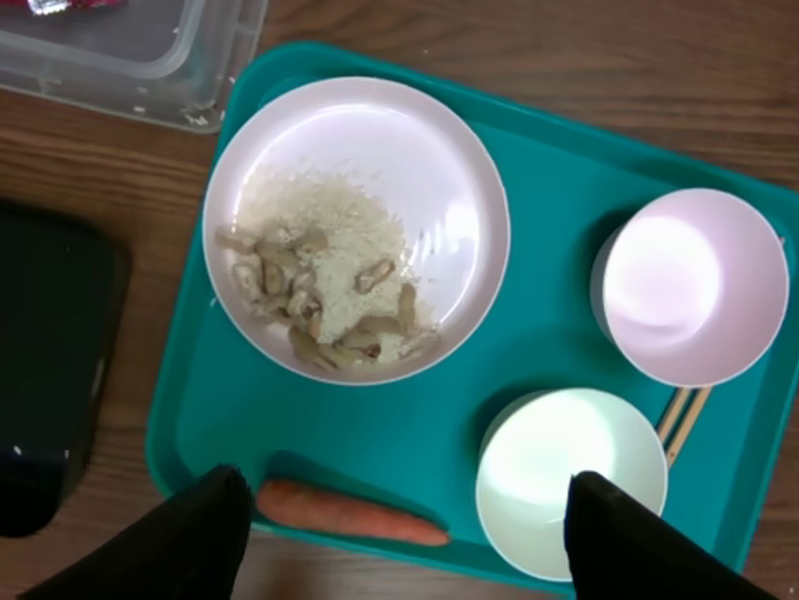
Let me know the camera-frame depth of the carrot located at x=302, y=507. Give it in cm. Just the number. 32.9
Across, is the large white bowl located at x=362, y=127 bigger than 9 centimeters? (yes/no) Yes.
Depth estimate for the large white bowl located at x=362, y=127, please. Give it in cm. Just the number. 33.7
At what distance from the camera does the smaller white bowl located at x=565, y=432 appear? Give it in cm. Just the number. 36.0
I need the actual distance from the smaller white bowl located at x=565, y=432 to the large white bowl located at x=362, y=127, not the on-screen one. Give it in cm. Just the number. 23.8
